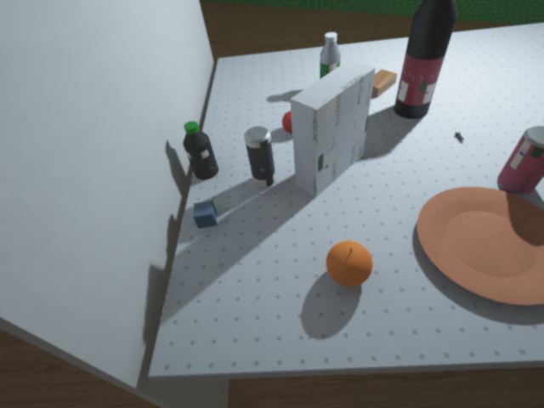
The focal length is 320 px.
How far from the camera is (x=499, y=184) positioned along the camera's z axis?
65.2 centimetres

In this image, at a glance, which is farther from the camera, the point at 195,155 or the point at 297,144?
the point at 195,155

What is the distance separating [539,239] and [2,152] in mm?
772

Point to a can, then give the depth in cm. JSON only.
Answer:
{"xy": [524, 163], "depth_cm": 58.5}

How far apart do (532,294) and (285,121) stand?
0.598 meters

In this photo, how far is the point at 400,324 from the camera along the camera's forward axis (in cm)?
49.4

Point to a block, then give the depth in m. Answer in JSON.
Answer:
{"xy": [382, 82], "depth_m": 0.907}

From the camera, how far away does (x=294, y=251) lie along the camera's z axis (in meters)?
0.601

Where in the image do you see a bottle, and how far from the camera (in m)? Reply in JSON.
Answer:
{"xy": [200, 151], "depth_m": 0.695}

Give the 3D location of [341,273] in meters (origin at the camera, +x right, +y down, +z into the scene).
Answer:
(0.109, 0.109, 0.502)

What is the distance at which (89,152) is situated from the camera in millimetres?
420

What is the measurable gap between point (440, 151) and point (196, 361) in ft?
2.208

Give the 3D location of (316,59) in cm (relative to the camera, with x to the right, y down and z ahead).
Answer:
(15.5, -50.0, 110.3)

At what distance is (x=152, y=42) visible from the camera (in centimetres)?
65.2

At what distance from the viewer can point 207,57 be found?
1125 millimetres

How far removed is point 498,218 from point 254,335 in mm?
497

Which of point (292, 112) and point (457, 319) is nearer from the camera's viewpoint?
point (457, 319)

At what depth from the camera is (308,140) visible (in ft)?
1.923

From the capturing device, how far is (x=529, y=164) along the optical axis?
1.902 feet
